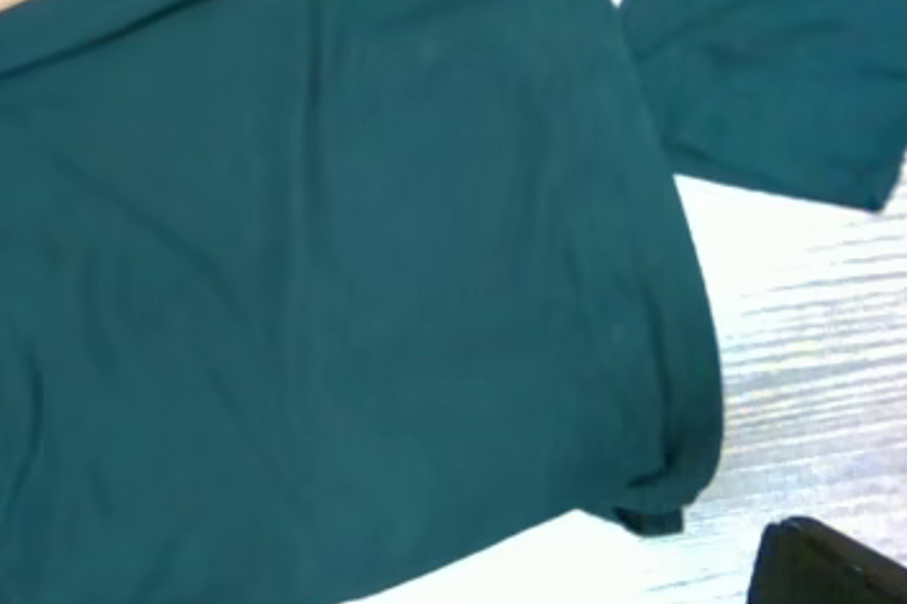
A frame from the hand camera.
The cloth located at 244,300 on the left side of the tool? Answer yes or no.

yes

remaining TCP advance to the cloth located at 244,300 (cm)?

35.7

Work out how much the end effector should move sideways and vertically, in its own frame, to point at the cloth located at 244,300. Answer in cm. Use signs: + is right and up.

-7.2, -15.4

